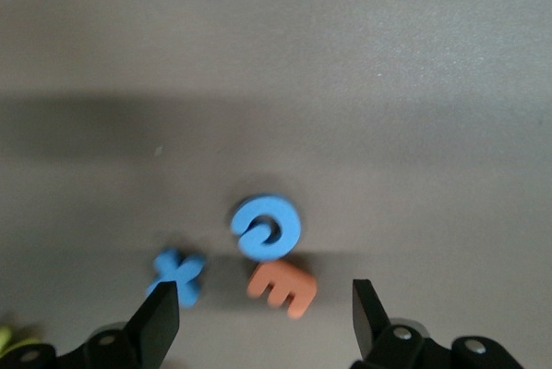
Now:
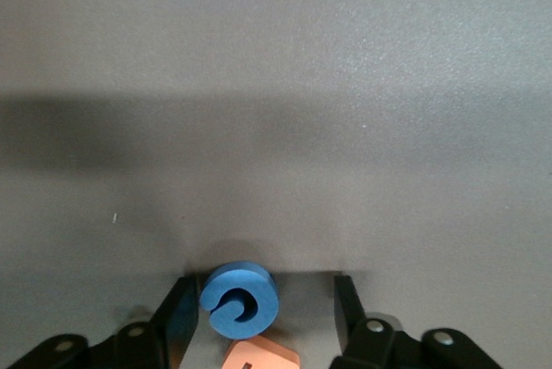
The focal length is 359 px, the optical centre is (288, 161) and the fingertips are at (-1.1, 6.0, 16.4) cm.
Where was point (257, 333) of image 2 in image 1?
[280, 256]
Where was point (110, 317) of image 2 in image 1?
[149, 242]
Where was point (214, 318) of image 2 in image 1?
[243, 242]
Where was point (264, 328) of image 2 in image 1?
[287, 252]
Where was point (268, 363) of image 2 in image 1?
[288, 284]
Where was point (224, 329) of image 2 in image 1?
[251, 252]
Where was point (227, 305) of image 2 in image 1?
[255, 229]
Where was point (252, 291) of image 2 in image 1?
[278, 218]
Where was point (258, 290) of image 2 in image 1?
[283, 217]
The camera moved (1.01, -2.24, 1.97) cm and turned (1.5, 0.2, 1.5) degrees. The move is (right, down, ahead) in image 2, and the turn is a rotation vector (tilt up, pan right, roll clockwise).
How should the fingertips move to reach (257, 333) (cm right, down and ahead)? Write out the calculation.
Same point in image 1: (280, 256)
Lens distortion: small
With the camera's turn undone = (280, 256) rotated by (-1.5, -0.2, -1.5) degrees = (281, 266)
Shift in y = 266 - 333 = -67 px
Pixels from centre = 266 - 161 = 105 px
Depth = (focal length * move down - pixels from centre * move ahead) / shift = (359 * (-2.24) - 105 * 1.97) / (-67) = (-804.16 - 206.85) / (-67) = -1011.01 / (-67) = 15.1 cm
Right of the camera = (x - centre x) * depth / focal length = (257 - 288) * 15.1 / 359 = -1.3 cm
Down from the camera = (y - centre y) * depth / focal length = (333 - 161) * 15.1 / 359 = 7.2 cm
From the fingertips = (right, down, depth) - fingertips = (-1.3, 7.2, 15.1) - (-1.1, 6.0, 16.4) = (-0.2, 1.2, -1.3) cm
Would the fingertips close on that exact spot? maybe
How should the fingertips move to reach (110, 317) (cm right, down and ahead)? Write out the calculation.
Same point in image 1: (149, 242)
Lens distortion: small
With the camera's turn undone = (149, 242) rotated by (-1.5, -0.2, -1.5) degrees = (149, 256)
Shift in y = 256 - 317 = -61 px
Pixels from centre = 256 - 161 = 95 px
Depth = (focal length * move down - pixels from centre * move ahead) / shift = (359 * (-2.24) - 95 * 1.97) / (-61) = (-804.16 - 187.15) / (-61) = -991.31 / (-61) = 16.3 cm
Right of the camera = (x - centre x) * depth / focal length = (110 - 288) * 16.3 / 359 = -8.1 cm
Down from the camera = (y - centre y) * depth / focal length = (317 - 161) * 16.3 / 359 = 7.1 cm
From the fingertips = (right, down, depth) - fingertips = (-8.1, 7.1, 16.3) - (-1.1, 6.0, 16.4) = (-7.0, 1.1, -0.1) cm
Would the fingertips close on that exact spot? no
